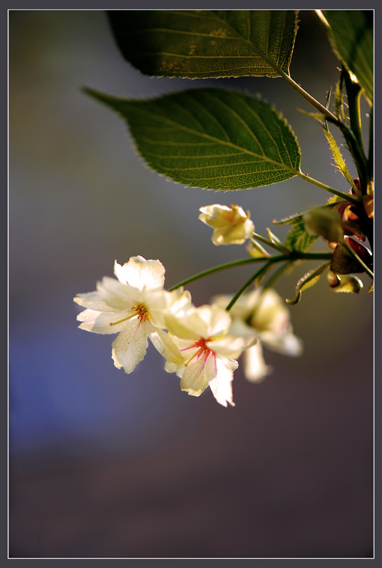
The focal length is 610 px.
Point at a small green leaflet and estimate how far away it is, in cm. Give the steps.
Location: (210, 138)
Endpoints: (85, 90), (300, 159)
Size in pixels = sqrt((300 - 85)^2 + (159 - 90)^2) = 226 px
True size ≈ 7.2 cm
Depth = focal length * true size / size in pixels = 610 * 7.2 / 226 = 19.4 cm
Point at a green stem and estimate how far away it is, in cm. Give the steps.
Location: (255, 260)
Endpoints: (168, 288), (330, 252)
Size in pixels = sqrt((330 - 168)^2 + (288 - 252)^2) = 166 px
True size ≈ 5.5 cm
Depth = focal length * true size / size in pixels = 610 * 5.5 / 166 = 20.2 cm
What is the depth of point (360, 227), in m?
0.197
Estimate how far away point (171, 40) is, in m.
0.189
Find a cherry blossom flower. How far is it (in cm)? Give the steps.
Location: (132, 310)
Endpoints: (126, 371), (137, 256)
Size in pixels = sqrt((137 - 126)^2 + (371 - 256)^2) = 116 px
True size ≈ 4.1 cm
Depth = focal length * true size / size in pixels = 610 * 4.1 / 116 = 21.6 cm
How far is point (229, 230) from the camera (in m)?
0.199
